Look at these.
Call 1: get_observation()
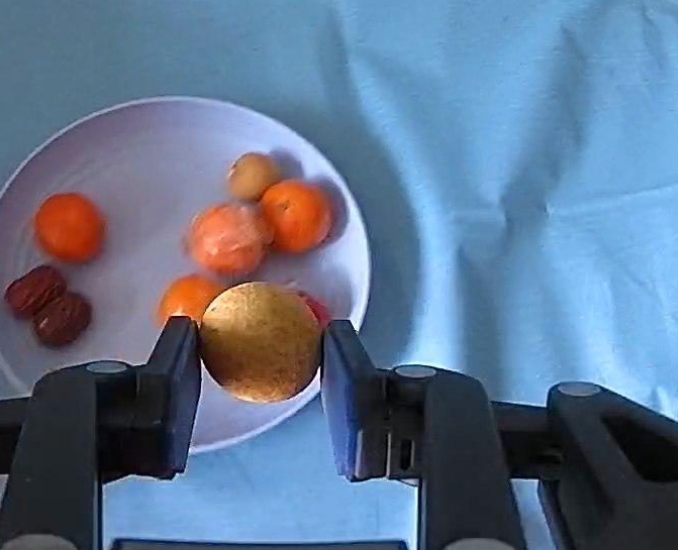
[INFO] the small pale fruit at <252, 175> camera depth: 386 mm
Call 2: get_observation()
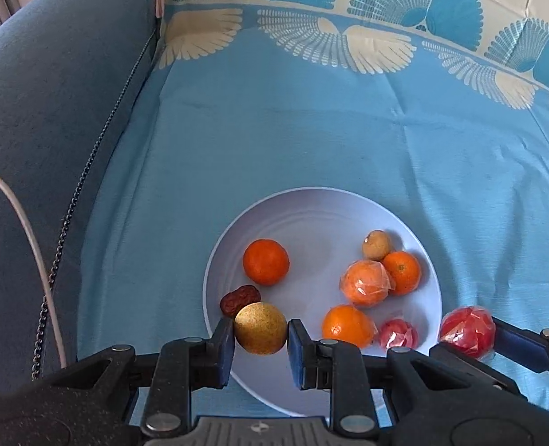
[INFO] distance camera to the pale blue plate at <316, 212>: 294 mm
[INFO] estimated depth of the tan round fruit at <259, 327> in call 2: 137 mm
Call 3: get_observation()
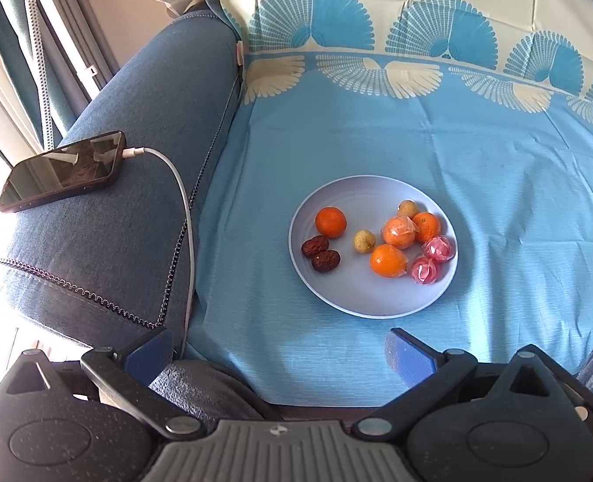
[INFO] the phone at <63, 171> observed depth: 263 mm
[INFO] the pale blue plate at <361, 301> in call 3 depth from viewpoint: 336 mm
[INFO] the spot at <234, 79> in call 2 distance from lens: 405 mm
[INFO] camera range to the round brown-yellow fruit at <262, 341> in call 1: 144 mm
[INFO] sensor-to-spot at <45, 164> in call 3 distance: 270 mm
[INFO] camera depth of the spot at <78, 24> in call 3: 602 mm
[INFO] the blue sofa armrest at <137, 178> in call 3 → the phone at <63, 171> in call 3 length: 84 mm
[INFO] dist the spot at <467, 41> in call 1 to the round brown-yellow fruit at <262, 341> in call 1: 376 mm
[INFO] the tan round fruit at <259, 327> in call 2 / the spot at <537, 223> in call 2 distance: 402 mm
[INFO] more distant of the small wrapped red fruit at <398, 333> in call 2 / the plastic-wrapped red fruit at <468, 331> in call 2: the small wrapped red fruit
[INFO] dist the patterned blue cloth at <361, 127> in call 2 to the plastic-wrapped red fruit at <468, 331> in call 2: 290 mm
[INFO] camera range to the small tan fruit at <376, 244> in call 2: 273 mm
